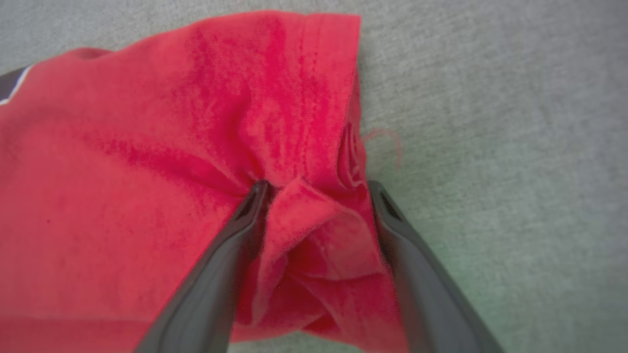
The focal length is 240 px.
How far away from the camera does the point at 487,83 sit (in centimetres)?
8.5

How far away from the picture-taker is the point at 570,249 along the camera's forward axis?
80 millimetres

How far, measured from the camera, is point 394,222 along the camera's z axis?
0.265 feet

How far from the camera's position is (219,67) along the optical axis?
0.10 m

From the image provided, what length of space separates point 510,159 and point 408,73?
0.157 feet

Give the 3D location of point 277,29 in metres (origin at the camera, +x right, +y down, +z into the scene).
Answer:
(-0.013, -0.055, 0.091)

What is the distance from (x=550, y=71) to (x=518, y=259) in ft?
0.22

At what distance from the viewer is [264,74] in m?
0.10

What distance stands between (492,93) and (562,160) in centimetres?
3.4

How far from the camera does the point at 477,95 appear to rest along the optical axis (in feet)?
0.28

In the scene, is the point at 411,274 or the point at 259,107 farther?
the point at 259,107

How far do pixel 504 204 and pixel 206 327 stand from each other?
101mm

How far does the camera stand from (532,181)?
82mm

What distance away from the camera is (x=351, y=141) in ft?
0.29

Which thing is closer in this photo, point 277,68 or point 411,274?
point 411,274

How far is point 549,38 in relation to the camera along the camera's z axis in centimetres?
8.1

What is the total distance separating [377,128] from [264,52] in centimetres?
5.3

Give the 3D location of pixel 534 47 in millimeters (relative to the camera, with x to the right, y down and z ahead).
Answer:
(80, -46, 82)

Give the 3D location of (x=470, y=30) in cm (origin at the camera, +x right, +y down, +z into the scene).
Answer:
(5.9, -5.3, 8.6)

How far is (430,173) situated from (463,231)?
0.94 inches
